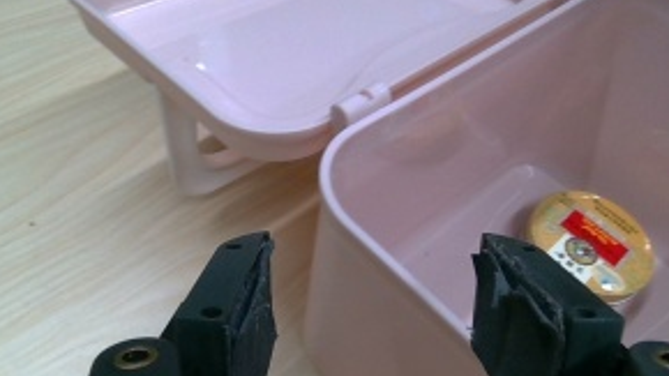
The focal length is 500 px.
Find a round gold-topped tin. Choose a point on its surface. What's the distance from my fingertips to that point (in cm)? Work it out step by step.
Where the fingertips would meet: at (377, 282), depth ≈ 11.4 cm
Round gold-topped tin: at (587, 231), depth ≈ 27.8 cm
Ahead = object depth − fingertip depth = 27.8 − 11.4 = 16.4 cm
Right of the fingertips ≈ 13.1 cm
Down from the fingertips ≈ -1.7 cm
Total distance = √(ahead² + right² + down²) = √(16.4² + 13.1² + (-1.7)²) = 21.1 cm
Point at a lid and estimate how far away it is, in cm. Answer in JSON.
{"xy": [275, 47], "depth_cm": 22.7}
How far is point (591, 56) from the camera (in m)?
0.253
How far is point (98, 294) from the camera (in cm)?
25.0
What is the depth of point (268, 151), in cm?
17.2
